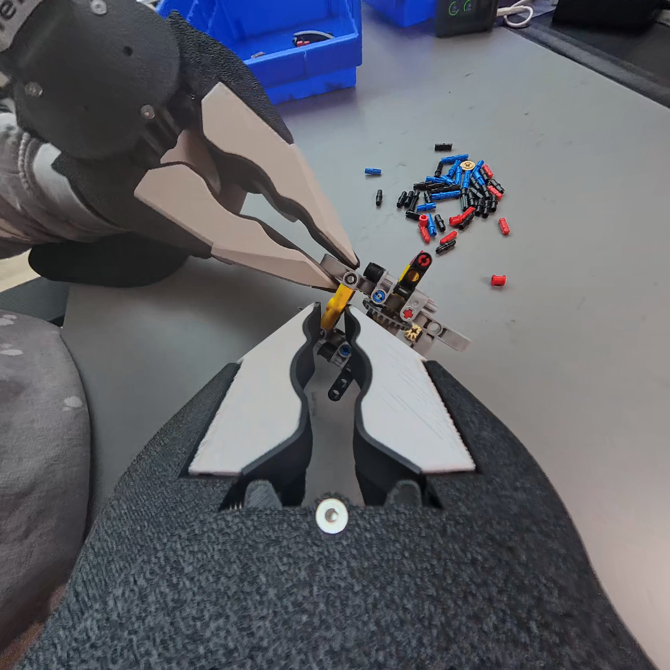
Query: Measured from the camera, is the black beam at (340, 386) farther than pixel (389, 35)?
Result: No.
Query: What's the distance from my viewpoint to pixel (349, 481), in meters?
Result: Around 0.158 m.
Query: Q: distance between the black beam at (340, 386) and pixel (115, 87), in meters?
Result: Best guess: 0.165 m.
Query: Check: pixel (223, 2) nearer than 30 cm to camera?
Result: No.
